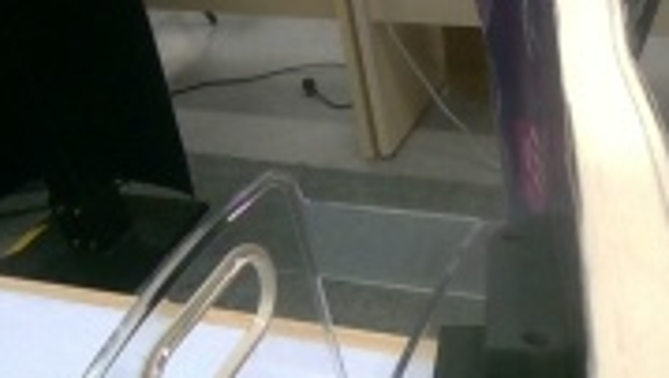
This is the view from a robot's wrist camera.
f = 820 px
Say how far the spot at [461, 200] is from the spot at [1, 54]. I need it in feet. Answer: 2.7ft
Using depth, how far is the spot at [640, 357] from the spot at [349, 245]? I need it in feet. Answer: 0.9ft
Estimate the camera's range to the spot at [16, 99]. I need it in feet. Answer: 5.1ft
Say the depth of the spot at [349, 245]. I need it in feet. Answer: 1.1ft
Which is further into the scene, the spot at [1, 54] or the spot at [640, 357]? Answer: the spot at [1, 54]
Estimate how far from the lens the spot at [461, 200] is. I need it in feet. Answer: 5.4ft
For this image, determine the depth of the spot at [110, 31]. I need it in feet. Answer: 4.7ft
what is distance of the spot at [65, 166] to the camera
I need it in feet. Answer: 5.2ft
